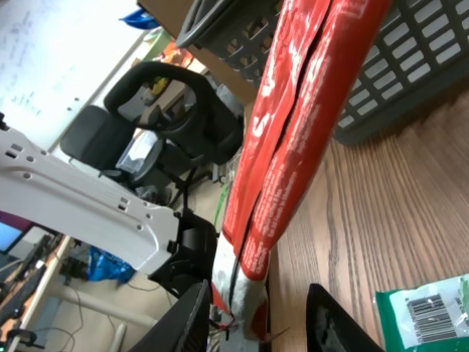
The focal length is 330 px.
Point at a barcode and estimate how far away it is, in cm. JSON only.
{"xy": [427, 309], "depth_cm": 28.7}
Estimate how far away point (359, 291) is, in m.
0.358
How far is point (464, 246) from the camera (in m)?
0.307
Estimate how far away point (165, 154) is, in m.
2.528
